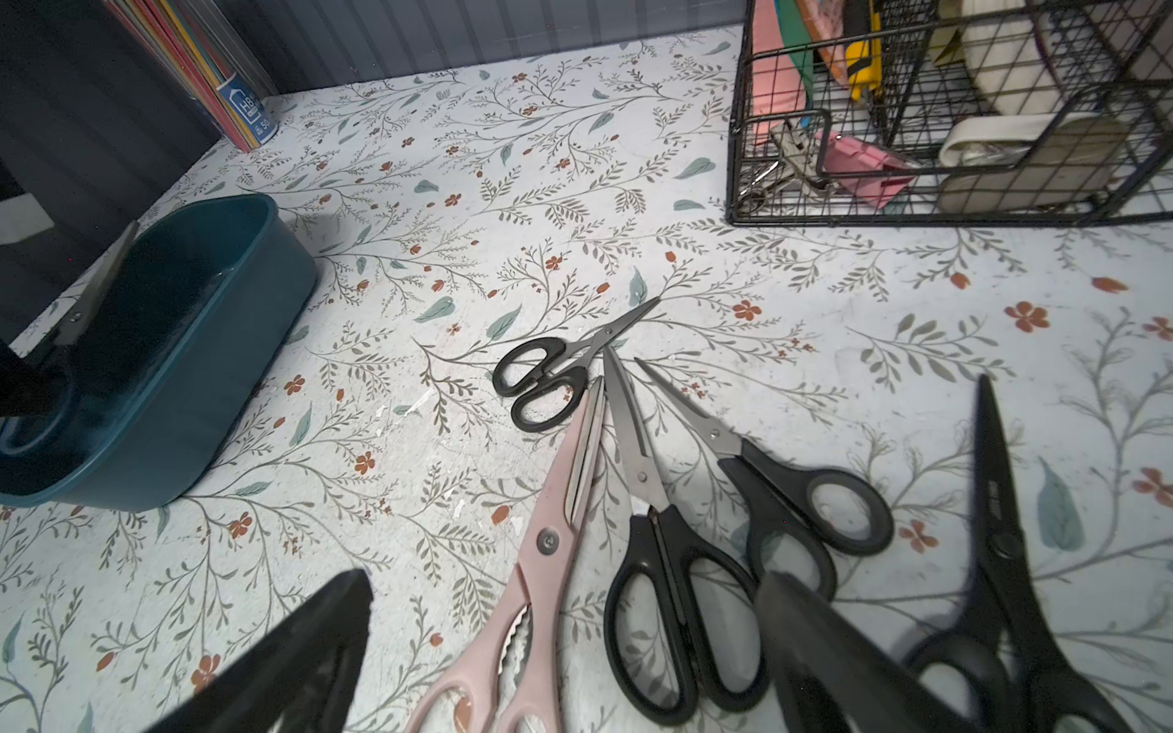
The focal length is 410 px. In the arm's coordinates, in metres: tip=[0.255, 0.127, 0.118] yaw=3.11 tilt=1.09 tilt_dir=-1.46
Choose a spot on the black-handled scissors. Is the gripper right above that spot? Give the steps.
Black-handled scissors: at (556, 349)
Where the gripper would land: (634, 630)
Offset right in the image ≈ -0.038 m
Offset up in the image ≈ 0.146 m
Image right, in the arm's axes = (cos(yaw), sin(yaw)) = (cos(3.11), sin(3.11)) = (-1.000, 0.032)
Image up, in the arm's axes = (-sin(yaw), cos(yaw)) = (-0.032, -1.000)
Move = offset right × image right + offset up × image up = -0.038 × (-1.000, 0.032) + 0.146 × (-0.032, -1.000) = (0.033, -0.147) m
Goal = tip + move = (0.255, 0.127) + (0.033, -0.147) = (0.288, -0.020) m
Length of the move = √(0.033² + (-0.147)²) = 0.151 m
Lined up (within 0.02 m)? 0.151 ≥ 0.02, so no
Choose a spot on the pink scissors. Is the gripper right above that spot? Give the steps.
Pink scissors: at (539, 576)
Where the gripper would land: (634, 630)
Offset right in the image ≈ -0.044 m
Offset up in the image ≈ 0.021 m
Image right, in the arm's axes = (cos(yaw), sin(yaw)) = (cos(3.11), sin(3.11)) = (-1.000, 0.032)
Image up, in the arm's axes = (-sin(yaw), cos(yaw)) = (-0.032, -1.000)
Move = offset right × image right + offset up × image up = -0.044 × (-1.000, 0.032) + 0.021 × (-0.032, -1.000) = (0.043, -0.022) m
Goal = tip + move = (0.255, 0.127) + (0.043, -0.022) = (0.298, 0.105) m
Length of the move = √(0.043² + (-0.022)²) = 0.048 m
Lined up (within 0.02 m)? 0.048 ≥ 0.02, so no
